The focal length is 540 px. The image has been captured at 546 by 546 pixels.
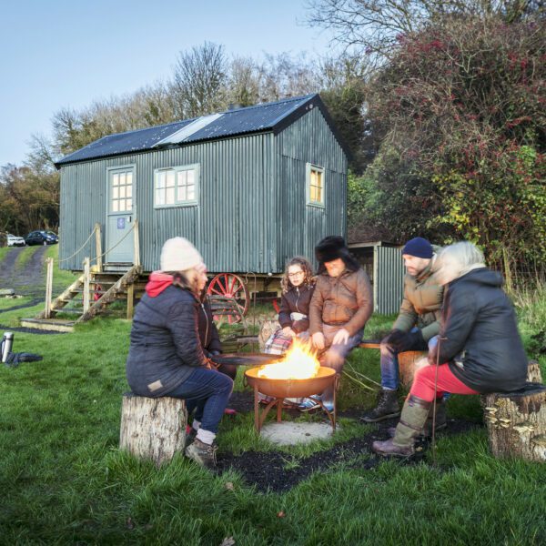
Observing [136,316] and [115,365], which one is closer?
[136,316]

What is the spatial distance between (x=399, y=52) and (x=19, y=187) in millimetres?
39213

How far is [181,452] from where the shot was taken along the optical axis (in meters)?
3.86

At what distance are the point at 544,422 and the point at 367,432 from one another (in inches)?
59.4

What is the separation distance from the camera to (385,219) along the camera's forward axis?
15719 millimetres

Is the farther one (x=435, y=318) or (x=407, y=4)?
(x=407, y=4)

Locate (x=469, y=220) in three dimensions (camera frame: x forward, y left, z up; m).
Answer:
(12.50, -4.52, 1.21)

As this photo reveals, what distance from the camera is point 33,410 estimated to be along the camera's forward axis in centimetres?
546

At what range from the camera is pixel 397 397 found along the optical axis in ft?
17.6

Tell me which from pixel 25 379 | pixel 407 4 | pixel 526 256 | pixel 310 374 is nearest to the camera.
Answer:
pixel 310 374

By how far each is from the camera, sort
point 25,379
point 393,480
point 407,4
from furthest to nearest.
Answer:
point 407,4, point 25,379, point 393,480

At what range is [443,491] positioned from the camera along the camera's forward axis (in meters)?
3.32

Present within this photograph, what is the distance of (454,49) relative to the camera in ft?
41.8

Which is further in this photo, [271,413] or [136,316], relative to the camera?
[271,413]

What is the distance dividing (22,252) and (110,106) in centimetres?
1220

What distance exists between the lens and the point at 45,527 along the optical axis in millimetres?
2883

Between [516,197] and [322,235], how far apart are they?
4.57 meters

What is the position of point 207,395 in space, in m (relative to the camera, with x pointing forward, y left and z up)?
(4.06, 0.49, -0.92)

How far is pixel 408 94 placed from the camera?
1295 centimetres

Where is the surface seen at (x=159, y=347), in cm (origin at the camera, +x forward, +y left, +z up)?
(390, 81, -53)

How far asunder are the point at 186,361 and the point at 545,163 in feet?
35.5

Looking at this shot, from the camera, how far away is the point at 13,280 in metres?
27.0

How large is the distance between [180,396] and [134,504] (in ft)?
3.06
